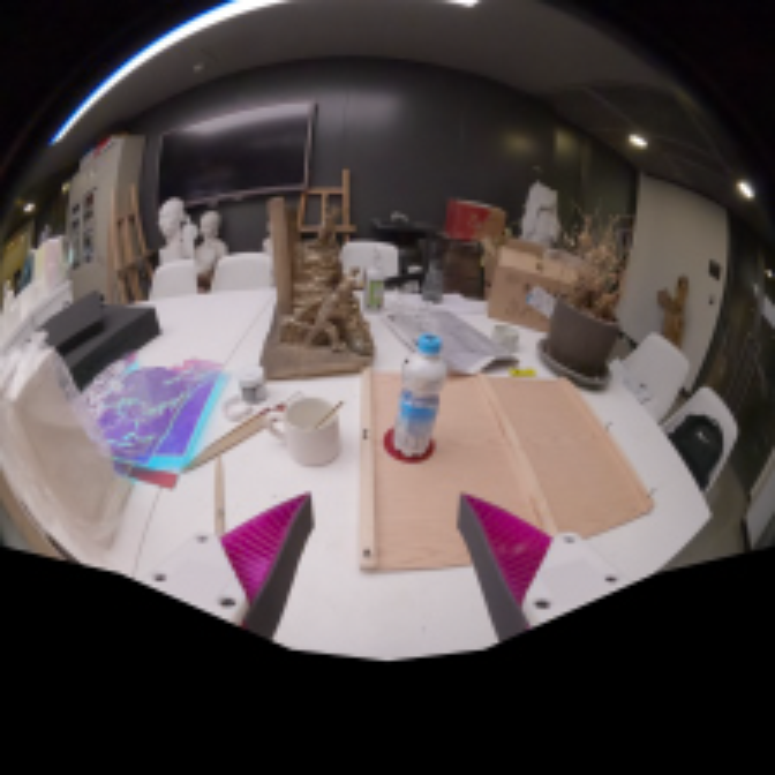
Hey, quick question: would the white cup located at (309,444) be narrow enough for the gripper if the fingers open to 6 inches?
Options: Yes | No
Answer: Yes
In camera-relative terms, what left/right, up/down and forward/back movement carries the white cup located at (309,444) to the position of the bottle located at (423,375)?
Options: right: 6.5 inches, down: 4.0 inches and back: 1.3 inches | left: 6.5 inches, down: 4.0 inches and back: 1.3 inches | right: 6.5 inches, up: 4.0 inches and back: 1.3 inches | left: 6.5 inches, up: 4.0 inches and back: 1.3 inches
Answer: right: 6.5 inches, up: 4.0 inches and back: 1.3 inches
